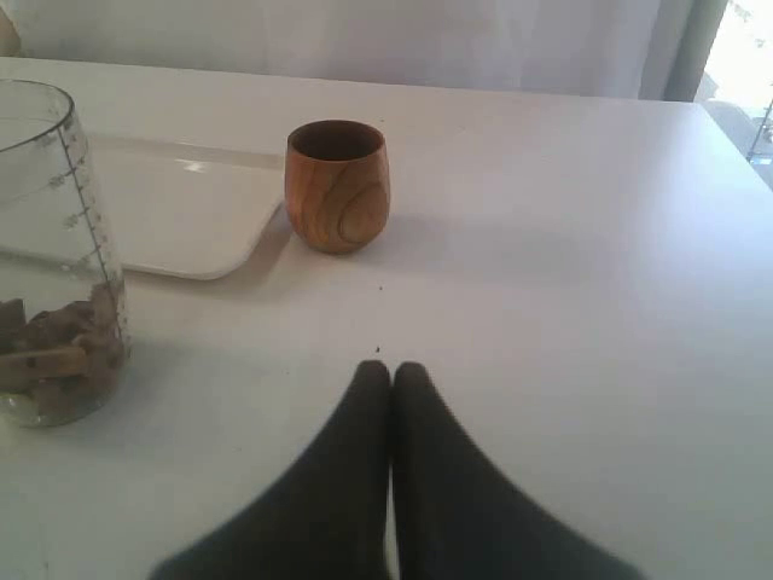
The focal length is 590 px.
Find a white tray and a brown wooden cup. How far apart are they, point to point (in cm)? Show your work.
White tray: at (182, 222), depth ≈ 45.2 cm
Brown wooden cup: at (339, 184), depth ≈ 38.2 cm
Gap across the image ≈ 12.6 cm
Depth gap = 45.2 − 38.2 = 7.0 cm
Distance = √(gap across the image² + depth gap²) = √(12.6² + 7.0²) = 14.4 cm
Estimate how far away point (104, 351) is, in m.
0.302
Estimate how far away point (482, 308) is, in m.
0.381
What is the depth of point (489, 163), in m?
0.553
